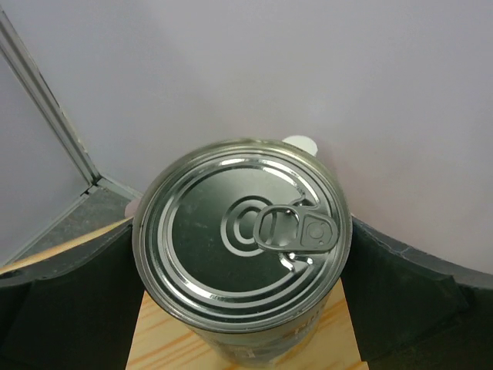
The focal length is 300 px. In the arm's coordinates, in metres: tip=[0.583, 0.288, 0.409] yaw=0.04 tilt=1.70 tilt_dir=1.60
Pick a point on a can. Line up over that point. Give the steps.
Can: pixel (242, 237)
Spot straight below the gripper: (242, 219)
Gap right in the image ~ 0.002 m
Gap up in the image ~ -0.031 m
Image right, in the arm's axes = (cos(yaw), sin(yaw)) = (cos(0.04), sin(0.04)) = (0.999, 0.040)
Image up, in the arm's axes = (-sin(yaw), cos(yaw)) = (-0.040, 0.999)
Move = gap right * image right + gap up * image up = 0.002 * (0.999, 0.040) + (-0.031) * (-0.040, 0.999) = (0.003, -0.031) m
Goal = tip + move = (0.583, 0.288) + (0.003, -0.031) = (0.586, 0.257) m
Distance to move = sqrt(0.003**2 + (-0.031)**2) = 0.031 m
Lined up before the move (within 0.02 m)? 0.031 >= 0.02, so no
